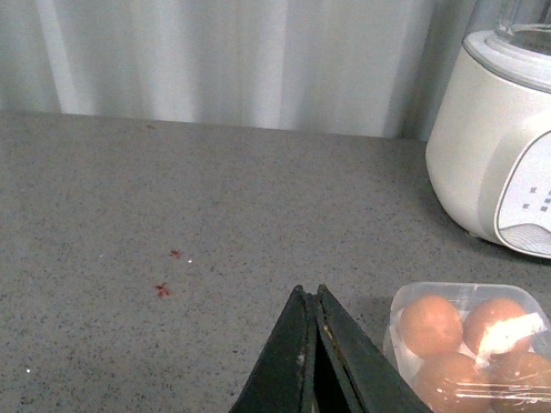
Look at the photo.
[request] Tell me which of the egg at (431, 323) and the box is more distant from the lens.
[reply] The egg.
